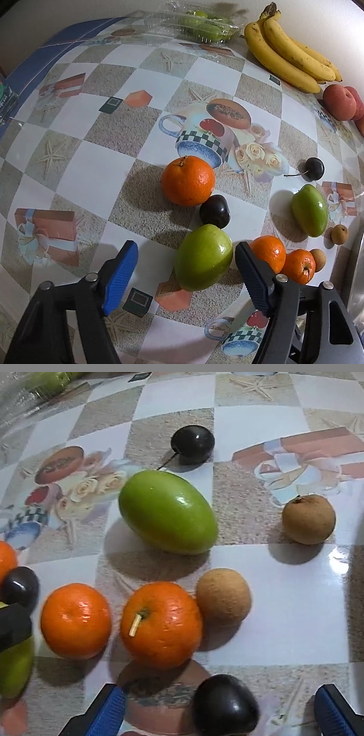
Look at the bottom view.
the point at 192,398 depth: 213 mm
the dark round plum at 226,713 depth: 92 mm
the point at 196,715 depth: 97 mm
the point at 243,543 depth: 145 mm
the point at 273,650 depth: 116 mm
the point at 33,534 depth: 192 mm
